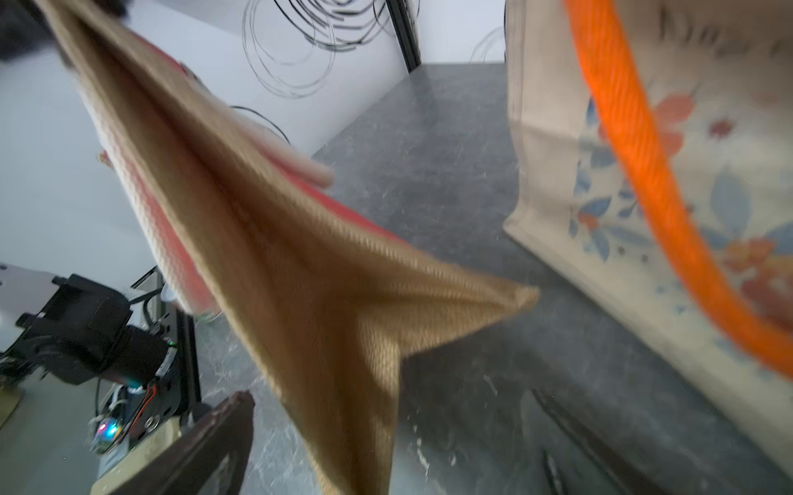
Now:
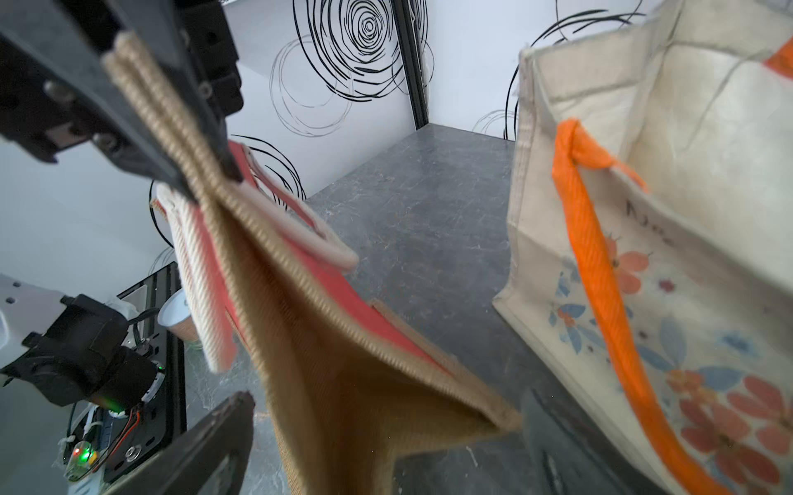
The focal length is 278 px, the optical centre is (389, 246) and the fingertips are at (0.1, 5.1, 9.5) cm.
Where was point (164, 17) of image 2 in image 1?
out of view
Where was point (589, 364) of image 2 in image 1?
[620, 270]
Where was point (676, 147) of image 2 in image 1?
out of view
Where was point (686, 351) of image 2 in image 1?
[750, 212]
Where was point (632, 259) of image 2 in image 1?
[670, 107]
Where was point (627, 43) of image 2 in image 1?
out of view
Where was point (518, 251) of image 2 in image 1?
[526, 153]
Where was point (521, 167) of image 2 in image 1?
[517, 32]
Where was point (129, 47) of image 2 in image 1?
out of view
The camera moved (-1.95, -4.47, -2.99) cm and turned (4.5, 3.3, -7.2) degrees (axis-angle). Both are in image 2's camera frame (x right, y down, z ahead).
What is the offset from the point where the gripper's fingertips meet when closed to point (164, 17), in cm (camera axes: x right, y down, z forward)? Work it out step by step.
In image 1: out of view, so can't triangulate
Estimated depth ≈ 9.6 cm
Right of the camera ≈ -7.8 cm
Down from the camera ≈ -7.4 cm
Offset = (right, down, depth) − fingertips = (-7.8, -7.4, 9.6) − (0.1, 5.1, 9.5) = (-7.9, -12.5, 0.1) cm
Between the fingers? no
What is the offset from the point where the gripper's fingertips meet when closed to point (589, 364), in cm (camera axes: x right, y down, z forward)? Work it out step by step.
In image 1: (620, 270)
Lens distortion: small, but non-square pixels can throw off triangulation
Estimated depth ≈ 25.3 cm
Right of the camera ≈ 18.3 cm
Down from the camera ≈ 10.1 cm
Offset = (right, down, depth) − fingertips = (18.3, 10.1, 25.3) − (0.1, 5.1, 9.5) = (18.2, 5.0, 15.8) cm
Between the fingers? no
